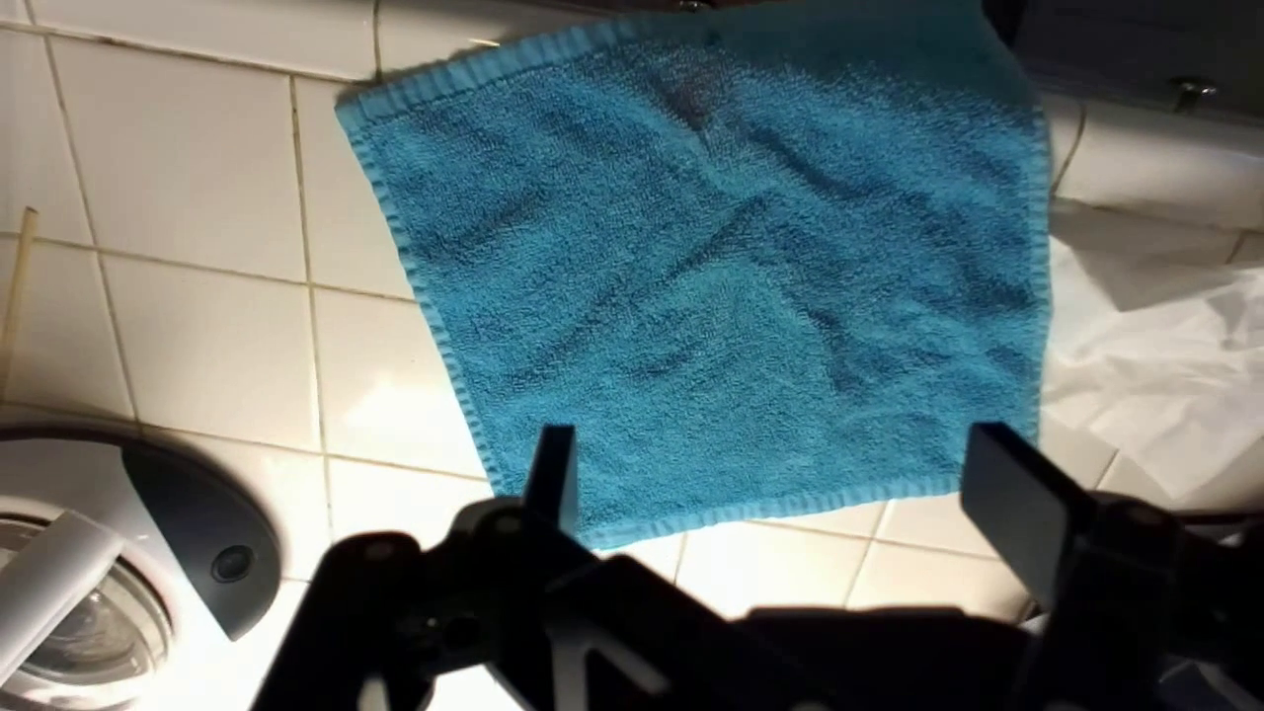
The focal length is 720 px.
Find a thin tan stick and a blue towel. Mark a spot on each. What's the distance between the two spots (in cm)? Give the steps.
Thin tan stick: pixel (28, 215), depth ~ 37.7 cm
Blue towel: pixel (713, 200), depth ~ 34.3 cm
Offset across the image ~ 35.2 cm
Depth offset = 37.7 - 34.3 = 3.4 cm
Distance = sqrt(offset across the image**2 + depth offset**2) = sqrt(35.2**2 + 3.4**2) = 35.4 cm
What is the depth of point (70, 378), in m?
0.425
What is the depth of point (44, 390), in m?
0.430
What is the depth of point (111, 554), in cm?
40.6
